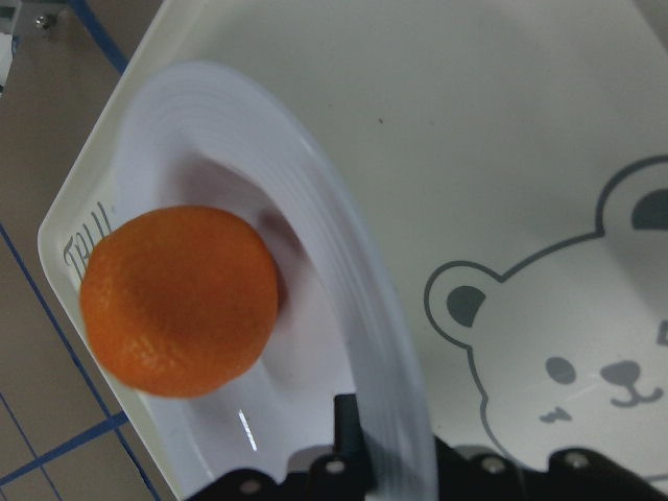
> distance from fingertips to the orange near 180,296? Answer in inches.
3 inches.
